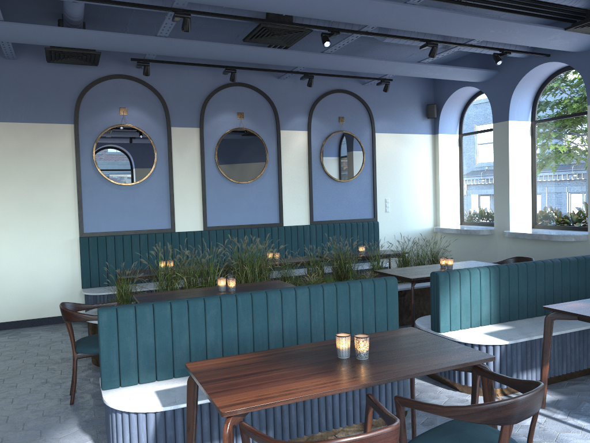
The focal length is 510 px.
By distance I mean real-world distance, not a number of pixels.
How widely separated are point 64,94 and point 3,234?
6.56 ft

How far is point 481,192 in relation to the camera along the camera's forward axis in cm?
907

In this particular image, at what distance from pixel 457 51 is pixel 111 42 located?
544cm

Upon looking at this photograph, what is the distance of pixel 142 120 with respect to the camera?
7.27 m

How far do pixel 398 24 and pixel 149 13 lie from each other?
3038 mm

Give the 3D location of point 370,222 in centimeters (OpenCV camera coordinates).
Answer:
(130, 1, 880)

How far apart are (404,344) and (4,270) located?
577 cm

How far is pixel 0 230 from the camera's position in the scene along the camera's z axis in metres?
6.59

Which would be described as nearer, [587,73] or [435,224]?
[587,73]

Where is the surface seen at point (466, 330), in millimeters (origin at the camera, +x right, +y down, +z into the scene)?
(1426, 908, 4250)

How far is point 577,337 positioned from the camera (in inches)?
168

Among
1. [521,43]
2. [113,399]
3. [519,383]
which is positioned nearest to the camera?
[519,383]

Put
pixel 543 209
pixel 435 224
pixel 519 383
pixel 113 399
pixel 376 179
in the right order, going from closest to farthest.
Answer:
pixel 519 383, pixel 113 399, pixel 543 209, pixel 376 179, pixel 435 224

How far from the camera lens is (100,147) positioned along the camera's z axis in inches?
277

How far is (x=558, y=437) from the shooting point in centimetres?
330

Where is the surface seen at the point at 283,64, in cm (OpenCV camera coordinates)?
(-15, -209, 682)

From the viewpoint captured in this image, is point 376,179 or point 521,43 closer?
point 521,43

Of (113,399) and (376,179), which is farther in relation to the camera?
(376,179)

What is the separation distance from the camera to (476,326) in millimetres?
4343

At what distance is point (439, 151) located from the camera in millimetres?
9319

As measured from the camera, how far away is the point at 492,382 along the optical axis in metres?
2.61

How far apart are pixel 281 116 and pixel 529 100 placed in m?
3.87

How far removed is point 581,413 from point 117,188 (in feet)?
19.8
